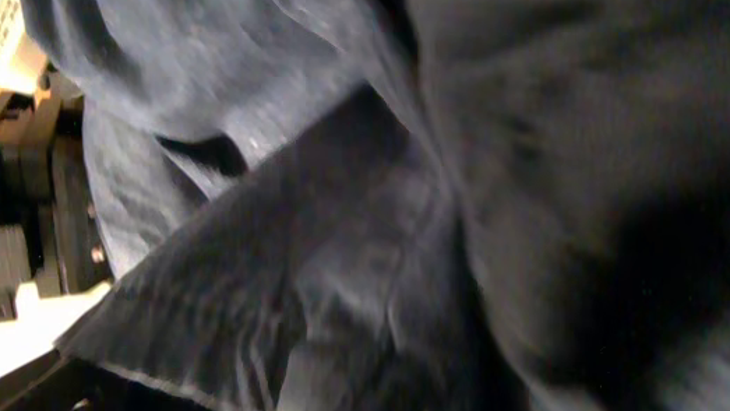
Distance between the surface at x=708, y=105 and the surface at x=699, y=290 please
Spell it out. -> three centimetres
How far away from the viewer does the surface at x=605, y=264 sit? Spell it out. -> eight centimetres
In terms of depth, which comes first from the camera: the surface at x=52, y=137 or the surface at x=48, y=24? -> the surface at x=48, y=24
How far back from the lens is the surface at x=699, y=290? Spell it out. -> seven centimetres
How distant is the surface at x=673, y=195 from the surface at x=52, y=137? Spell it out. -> twenty centimetres
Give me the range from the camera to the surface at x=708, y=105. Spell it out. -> seven centimetres
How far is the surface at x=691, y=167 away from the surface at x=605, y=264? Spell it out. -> two centimetres
